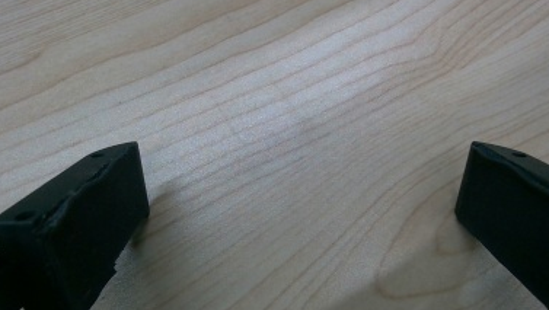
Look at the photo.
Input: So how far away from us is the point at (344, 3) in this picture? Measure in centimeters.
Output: 12.9 centimeters
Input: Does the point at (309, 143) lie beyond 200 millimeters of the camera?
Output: no
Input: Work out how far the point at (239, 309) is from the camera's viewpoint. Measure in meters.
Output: 0.084 meters
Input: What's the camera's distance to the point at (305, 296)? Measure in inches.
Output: 3.4 inches
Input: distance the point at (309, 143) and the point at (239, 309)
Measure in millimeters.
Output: 54 millimeters
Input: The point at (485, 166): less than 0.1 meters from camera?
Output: yes
